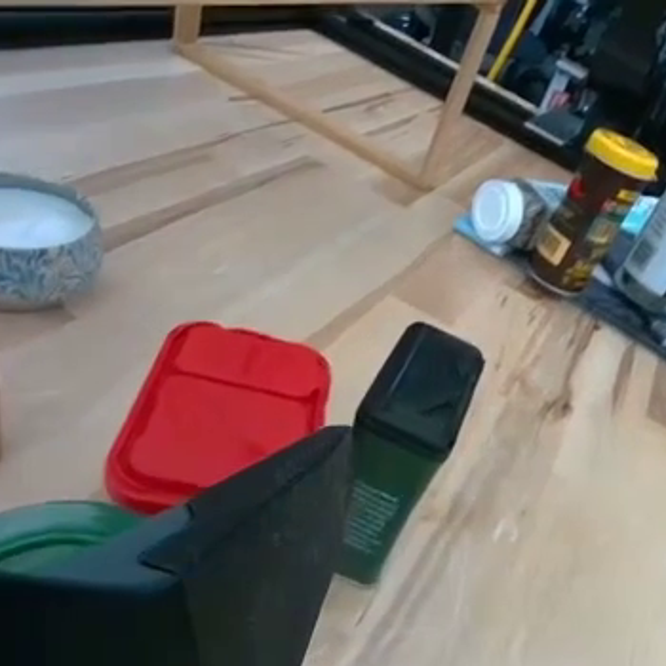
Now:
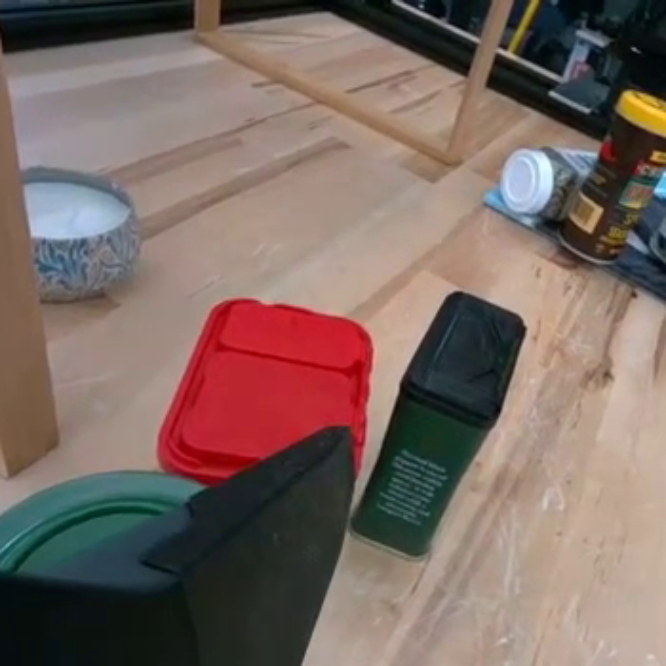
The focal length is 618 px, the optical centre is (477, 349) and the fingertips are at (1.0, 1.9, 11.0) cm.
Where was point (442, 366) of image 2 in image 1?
[398, 397]
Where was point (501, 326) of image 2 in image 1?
[459, 359]
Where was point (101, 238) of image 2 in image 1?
[62, 249]
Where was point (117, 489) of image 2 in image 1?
[58, 521]
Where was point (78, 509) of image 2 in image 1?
[19, 538]
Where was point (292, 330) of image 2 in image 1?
[249, 355]
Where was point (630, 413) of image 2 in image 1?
[587, 446]
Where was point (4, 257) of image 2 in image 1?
out of view
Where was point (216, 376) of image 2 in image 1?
[169, 401]
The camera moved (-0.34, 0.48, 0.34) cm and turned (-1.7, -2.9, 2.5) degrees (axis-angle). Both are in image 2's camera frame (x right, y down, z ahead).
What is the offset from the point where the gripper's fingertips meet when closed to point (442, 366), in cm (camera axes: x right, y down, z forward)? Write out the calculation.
Same point in image 1: (398, 397)
Lens distortion: small
With the camera's turn undone = (398, 397) rotated by (1.7, 2.9, -2.5) degrees = (431, 381)
Disparity in y = 381 − 366 = 15 px
Pixels from centre = 381 − 349 = 32 px
Depth = (focal length × move down − pixels from centre × move ahead) ÷ disparity = (618 × 0.48 − 32 × 0.34) ÷ 15 = (296.64 − 10.88) ÷ 15 = 285.76 ÷ 15 = 19.1 cm
Right of the camera = (x − centre x) × depth ÷ focal length = (442 − 477) × 19.1 ÷ 618 = -1.1 cm
Down from the camera = (y − centre y) × depth ÷ focal length = (366 − 349) × 19.1 ÷ 618 = 0.5 cm
Offset = (right, down, depth) − fingertips = (-1.1, 0.5, 19.1) − (1.0, 1.9, 11.0) = (-2.1, -1.4, 8.1) cm
Would closing now pinch that exact spot? no
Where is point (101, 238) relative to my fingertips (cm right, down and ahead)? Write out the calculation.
Same point in image 1: (62, 249)
Lens distortion: small
With the camera's turn undone = (62, 249) rotated by (1.7, 2.9, -2.5) degrees = (100, 251)
Disparity in y = 251 − 238 = 13 px
Pixels from centre = 251 − 349 = -98 px
Depth = (focal length × move down − pixels from centre × move ahead) ÷ disparity = (618 × 0.48 − (-98) × 0.34) ÷ 13 = (296.64 − (-33.32)) ÷ 13 = 329.96 ÷ 13 = 25.4 cm
Right of the camera ≈ -15.6 cm
Down from the camera ≈ -4.6 cm
Offset = (right, down, depth) − fingertips = (-15.6, -4.6, 25.4) − (1.0, 1.9, 11.0) = (-16.6, -6.5, 14.4) cm
Would closing now pinch that exact spot? no
